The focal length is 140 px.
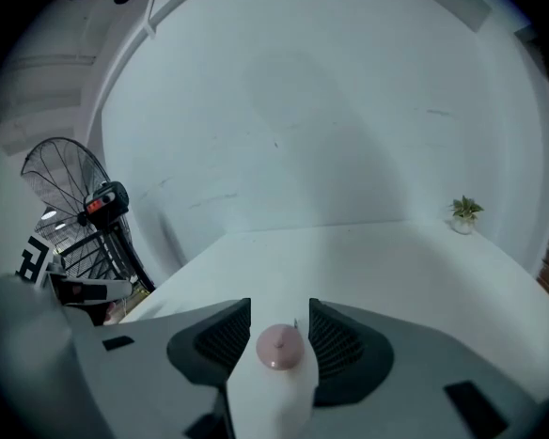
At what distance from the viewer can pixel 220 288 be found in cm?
24.2

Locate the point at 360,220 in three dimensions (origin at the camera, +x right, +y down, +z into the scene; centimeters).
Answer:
(23.9, 0.0, 35.8)

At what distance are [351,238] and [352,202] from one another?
106mm

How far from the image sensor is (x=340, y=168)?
13.20 inches

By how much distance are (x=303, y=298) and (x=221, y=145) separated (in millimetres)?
472

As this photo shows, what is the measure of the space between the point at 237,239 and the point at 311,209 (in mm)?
250

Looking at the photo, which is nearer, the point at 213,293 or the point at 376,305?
the point at 376,305

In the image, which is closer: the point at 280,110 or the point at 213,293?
the point at 213,293

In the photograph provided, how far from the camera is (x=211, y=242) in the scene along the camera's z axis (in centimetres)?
57.7

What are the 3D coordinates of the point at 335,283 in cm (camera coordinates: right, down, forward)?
(9.4, 9.9, 19.7)

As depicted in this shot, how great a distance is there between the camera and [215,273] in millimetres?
292

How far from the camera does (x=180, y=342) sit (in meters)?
0.040

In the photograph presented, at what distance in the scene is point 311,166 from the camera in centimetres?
35.9

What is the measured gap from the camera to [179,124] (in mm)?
437

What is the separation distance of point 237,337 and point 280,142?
40.7 cm

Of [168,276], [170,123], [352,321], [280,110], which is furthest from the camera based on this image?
[168,276]

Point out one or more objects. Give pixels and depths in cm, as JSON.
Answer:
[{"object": "small round pink tape measure", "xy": [280, 349], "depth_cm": 11.5}]

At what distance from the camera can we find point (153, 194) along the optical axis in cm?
61.5
